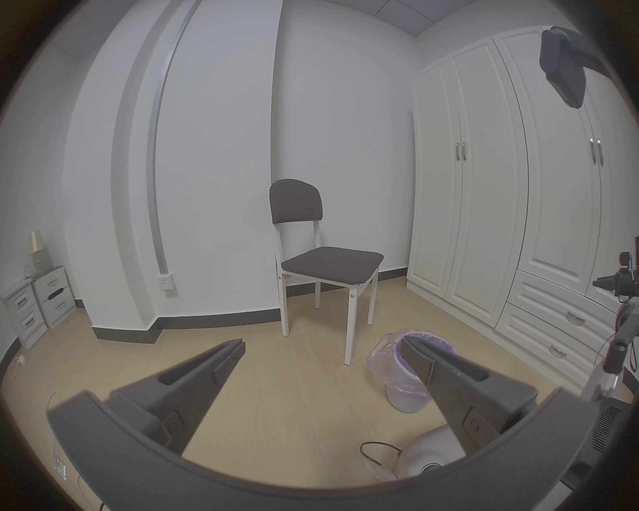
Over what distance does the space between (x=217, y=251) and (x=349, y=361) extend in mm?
834

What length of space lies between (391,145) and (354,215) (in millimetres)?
693

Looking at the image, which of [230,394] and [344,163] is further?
[344,163]

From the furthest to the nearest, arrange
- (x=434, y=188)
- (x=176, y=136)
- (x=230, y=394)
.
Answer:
(x=434, y=188)
(x=176, y=136)
(x=230, y=394)

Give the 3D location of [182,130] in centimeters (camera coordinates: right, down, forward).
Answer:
(-67.6, -62.9, 59.9)

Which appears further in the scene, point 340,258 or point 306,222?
point 306,222

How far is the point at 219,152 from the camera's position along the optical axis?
0.694 m

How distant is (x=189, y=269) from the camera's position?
0.797 meters

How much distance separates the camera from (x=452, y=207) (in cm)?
88.4

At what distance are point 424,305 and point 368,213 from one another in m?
0.817

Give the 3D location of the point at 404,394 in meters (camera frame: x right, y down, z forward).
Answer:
(0.273, 0.434, 0.414)

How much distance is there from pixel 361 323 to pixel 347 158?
113.1cm

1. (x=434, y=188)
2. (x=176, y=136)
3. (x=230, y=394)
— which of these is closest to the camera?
(x=230, y=394)

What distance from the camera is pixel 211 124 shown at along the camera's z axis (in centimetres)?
63.7

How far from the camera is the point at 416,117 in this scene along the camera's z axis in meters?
0.957

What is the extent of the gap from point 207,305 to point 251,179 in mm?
738

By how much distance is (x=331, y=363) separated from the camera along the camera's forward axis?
2.300ft

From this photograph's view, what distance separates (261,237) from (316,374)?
0.702 metres

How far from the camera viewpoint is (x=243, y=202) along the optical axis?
0.796m

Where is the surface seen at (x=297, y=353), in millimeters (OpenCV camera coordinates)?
(-100, 469, 759)

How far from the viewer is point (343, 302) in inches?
47.57

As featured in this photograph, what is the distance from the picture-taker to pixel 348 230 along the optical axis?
4.287 feet

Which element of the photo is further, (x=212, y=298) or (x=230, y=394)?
(x=212, y=298)
